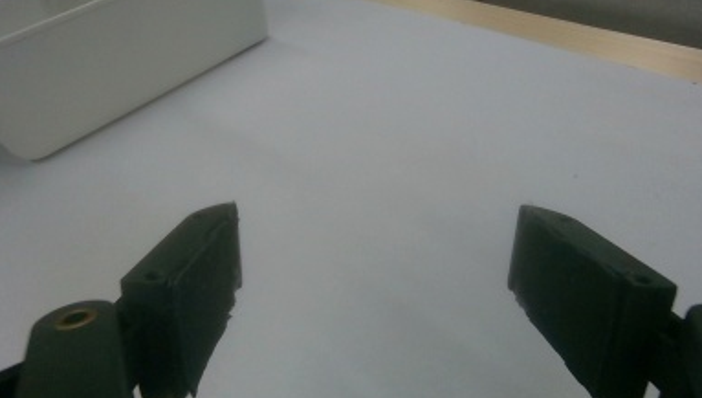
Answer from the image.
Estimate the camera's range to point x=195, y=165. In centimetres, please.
29.6 cm
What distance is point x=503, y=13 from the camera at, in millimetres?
433 mm
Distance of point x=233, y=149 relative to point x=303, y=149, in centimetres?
5.6 cm
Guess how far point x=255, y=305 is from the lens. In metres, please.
0.213 m
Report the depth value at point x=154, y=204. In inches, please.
10.8 in
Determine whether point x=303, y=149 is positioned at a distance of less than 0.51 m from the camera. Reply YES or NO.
YES
